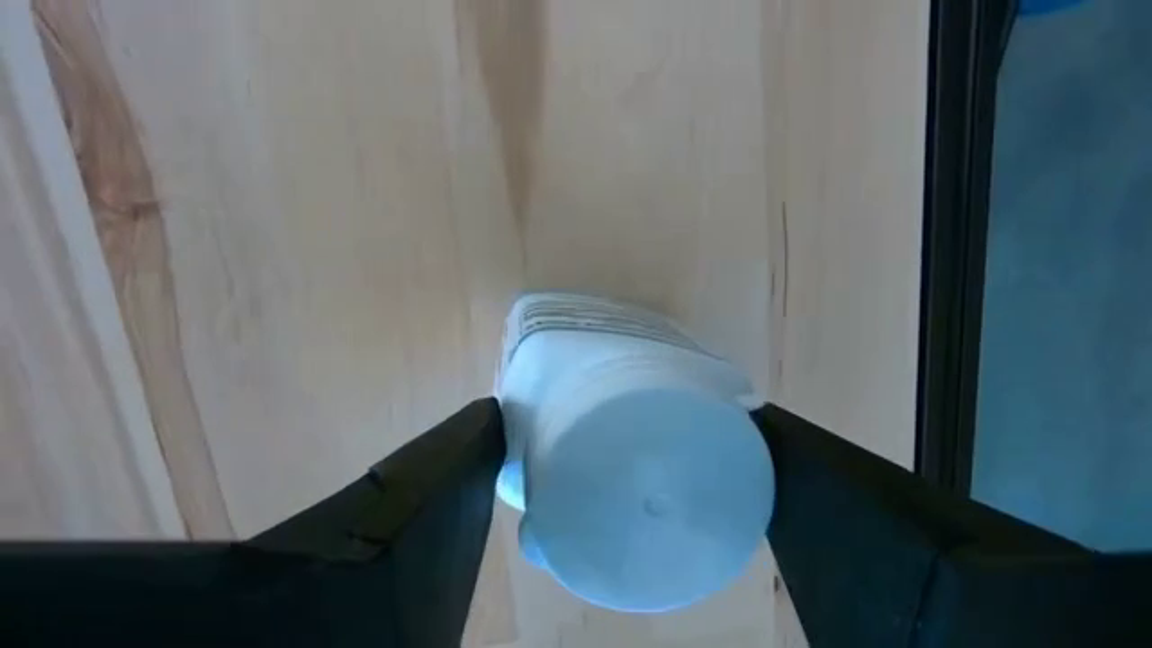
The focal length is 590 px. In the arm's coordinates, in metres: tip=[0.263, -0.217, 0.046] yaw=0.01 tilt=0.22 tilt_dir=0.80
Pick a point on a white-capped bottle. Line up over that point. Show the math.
White-capped bottle: at (629, 470)
Where the gripper would land: (634, 431)
Error right in the picture ≈ -0.006 m
Error up in the picture ≈ 0.004 m
Picture right, in the arm's axes = (cos(yaw), sin(yaw)) = (cos(0.01), sin(0.01)) = (1.000, 0.010)
Picture up, in the arm's axes = (-sin(yaw), cos(yaw)) = (-0.010, 1.000)
Move = error right · picture right + error up · picture up = -0.006 · (1.000, 0.010) + 0.004 · (-0.010, 1.000) = (-0.006, 0.004) m
New position = tip + move = (0.263, -0.217) + (-0.006, 0.004) = (0.257, -0.213) m
Length of the move = √((-0.006)² + 0.004²) = 0.007 m
Already lined up (within 0.02 m)? 0.007 < 0.02, so yes
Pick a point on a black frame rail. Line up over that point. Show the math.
Black frame rail: at (951, 270)
Where the gripper would land: (634, 431)
Error right in the picture ≈ 0.117 m
Error up in the picture ≈ 0.023 m
Picture right, in the arm's axes = (cos(yaw), sin(yaw)) = (cos(0.01), sin(0.01)) = (1.000, 0.010)
Picture up, in the arm's axes = (-sin(yaw), cos(yaw)) = (-0.010, 1.000)
Move = error right · picture right + error up · picture up = 0.117 · (1.000, 0.010) + 0.023 · (-0.010, 1.000) = (0.117, 0.024) m
New position = tip + move = (0.263, -0.217) + (0.117, 0.024) = (0.380, -0.193) m
Length of the move = √(0.117² + 0.024²) = 0.119 m
Already lined up (within 0.02 m)? 0.119 ≥ 0.02, so no
